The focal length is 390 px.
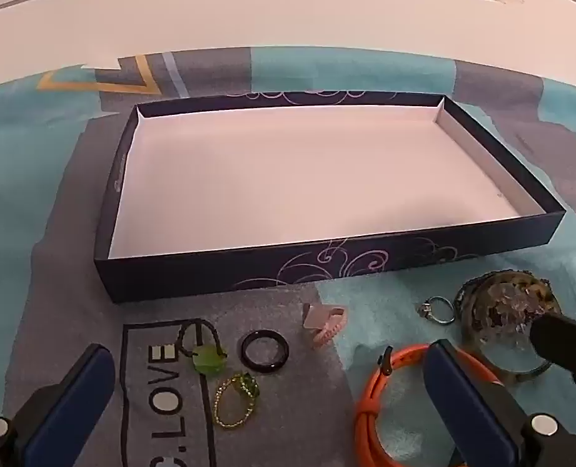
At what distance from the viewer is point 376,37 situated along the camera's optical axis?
0.399m

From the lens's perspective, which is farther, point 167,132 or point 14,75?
point 14,75

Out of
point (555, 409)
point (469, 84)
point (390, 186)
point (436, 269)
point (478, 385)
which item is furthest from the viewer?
point (469, 84)

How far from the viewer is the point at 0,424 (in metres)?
0.058

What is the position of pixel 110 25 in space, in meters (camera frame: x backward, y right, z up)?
(-0.335, -0.186, 0.224)

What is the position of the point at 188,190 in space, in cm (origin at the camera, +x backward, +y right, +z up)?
(-25.8, -6.8, 3.0)

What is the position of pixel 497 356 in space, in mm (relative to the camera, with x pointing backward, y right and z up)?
(-175, 112, -64)

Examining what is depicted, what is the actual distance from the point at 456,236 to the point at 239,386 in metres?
0.142

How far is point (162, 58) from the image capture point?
0.361 metres

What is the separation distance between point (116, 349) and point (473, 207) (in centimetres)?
25.4

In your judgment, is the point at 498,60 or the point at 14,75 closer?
the point at 14,75

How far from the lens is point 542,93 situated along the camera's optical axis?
0.453m

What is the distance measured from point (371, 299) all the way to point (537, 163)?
0.262 m

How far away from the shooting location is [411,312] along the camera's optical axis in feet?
0.642

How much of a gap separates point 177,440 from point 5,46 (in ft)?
1.454

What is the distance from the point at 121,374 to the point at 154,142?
21.0cm

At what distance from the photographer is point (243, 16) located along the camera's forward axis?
14.23 inches

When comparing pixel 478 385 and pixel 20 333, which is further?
pixel 20 333

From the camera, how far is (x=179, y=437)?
0.456 ft

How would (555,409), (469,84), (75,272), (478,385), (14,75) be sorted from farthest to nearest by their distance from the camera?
(469,84)
(14,75)
(75,272)
(555,409)
(478,385)

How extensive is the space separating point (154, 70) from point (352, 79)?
0.715 feet

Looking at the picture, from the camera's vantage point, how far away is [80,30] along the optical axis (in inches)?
12.98

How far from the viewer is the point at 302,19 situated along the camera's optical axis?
0.375m
